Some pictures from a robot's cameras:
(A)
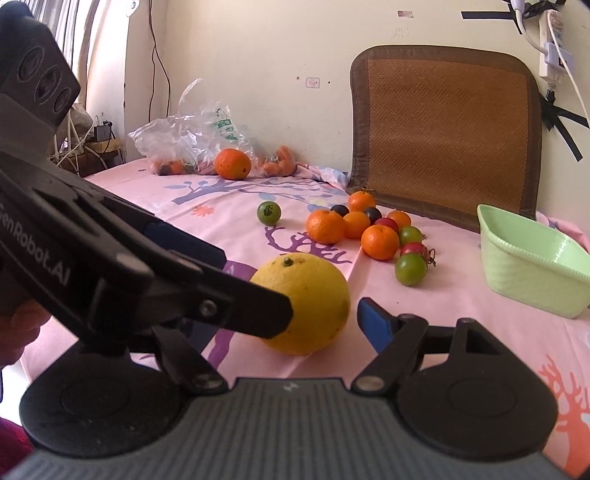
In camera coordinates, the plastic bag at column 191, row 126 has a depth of 568 millimetres.
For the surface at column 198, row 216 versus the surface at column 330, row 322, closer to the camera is the surface at column 330, row 322.
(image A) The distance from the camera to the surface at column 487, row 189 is 401 millimetres.
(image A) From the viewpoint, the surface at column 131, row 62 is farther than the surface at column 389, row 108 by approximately 170 millimetres.
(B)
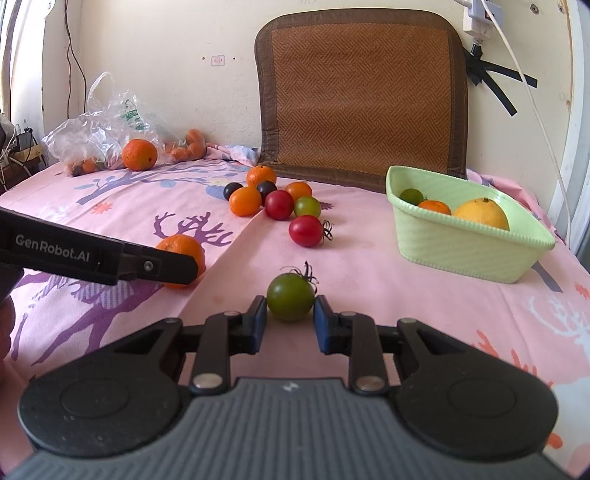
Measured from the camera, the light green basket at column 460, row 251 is 189 millimetres away.
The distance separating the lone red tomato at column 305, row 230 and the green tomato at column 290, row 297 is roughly 96 millimetres.
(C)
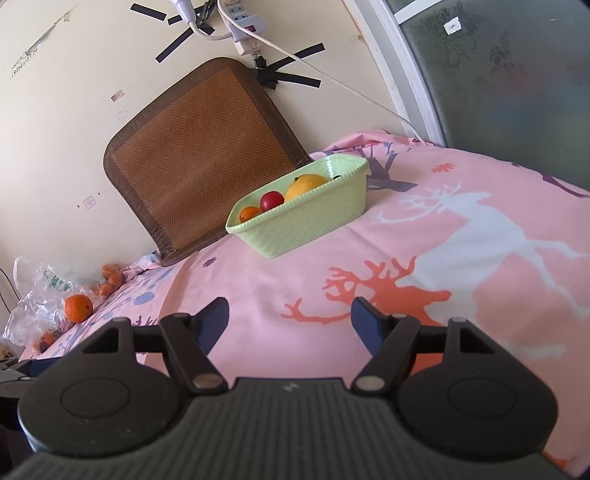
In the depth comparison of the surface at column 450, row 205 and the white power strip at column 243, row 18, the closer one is the surface at column 450, row 205.
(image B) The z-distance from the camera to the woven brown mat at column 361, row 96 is 420 millimetres.
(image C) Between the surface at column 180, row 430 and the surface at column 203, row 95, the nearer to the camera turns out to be the surface at column 180, row 430.
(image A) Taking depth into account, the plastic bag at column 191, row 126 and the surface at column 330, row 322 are 576 millimetres apart.
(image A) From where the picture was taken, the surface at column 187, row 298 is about 68 millimetres away.
